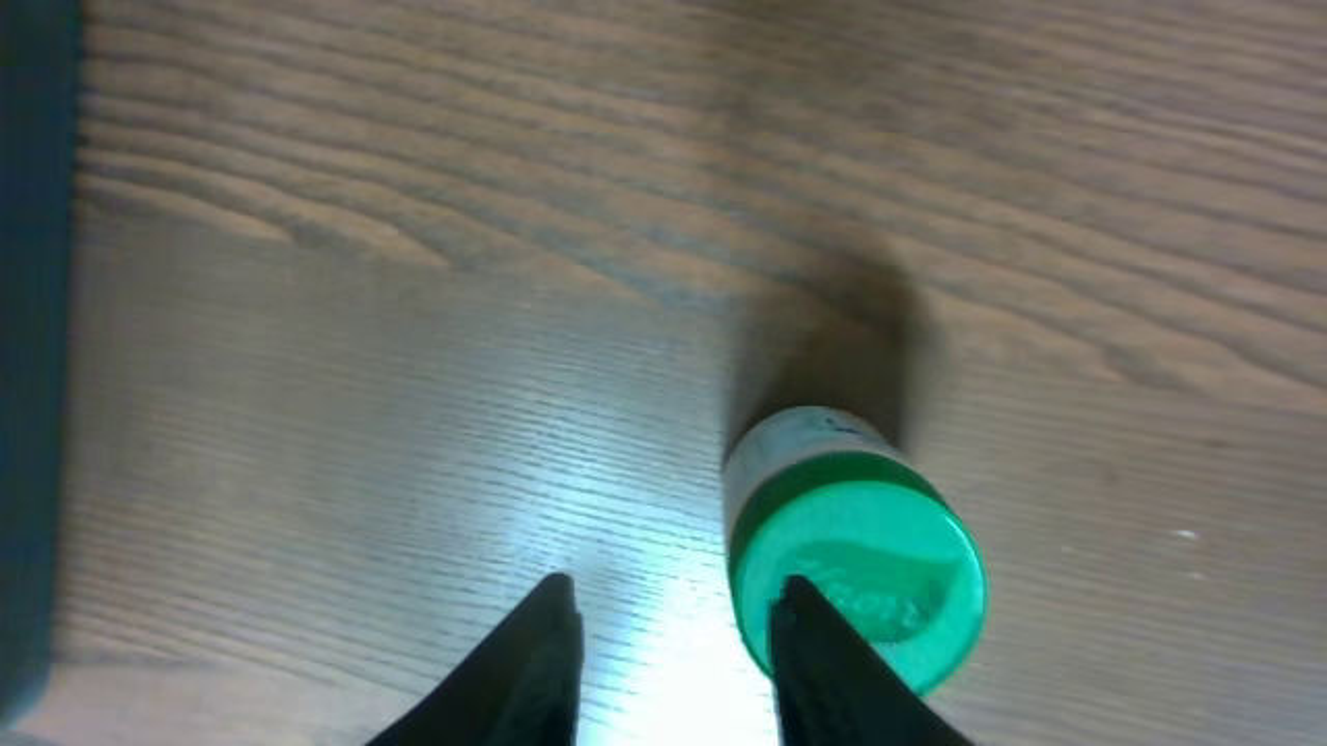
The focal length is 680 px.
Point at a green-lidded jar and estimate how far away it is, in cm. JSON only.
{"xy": [840, 519], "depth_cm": 17.1}
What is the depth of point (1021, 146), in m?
0.233
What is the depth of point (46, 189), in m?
0.238
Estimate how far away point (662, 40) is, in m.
0.233
